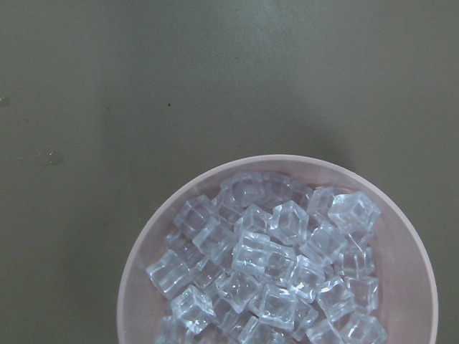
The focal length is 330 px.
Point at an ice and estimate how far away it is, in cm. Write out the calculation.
Position in the image: (169, 274)
Endpoints: (158, 260), (182, 289)
Size in pixels = √((182 − 158)² + (289 − 260)²) = 38 px
True size ≈ 2.7 cm
Distance = focal length × true size ÷ size in pixels = 330 × 2.7 ÷ 38 = 23.4 cm
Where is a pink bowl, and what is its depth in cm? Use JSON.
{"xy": [407, 312], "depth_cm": 23.0}
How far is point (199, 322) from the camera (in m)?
0.239
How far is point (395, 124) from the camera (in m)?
0.303
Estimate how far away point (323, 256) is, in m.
0.242
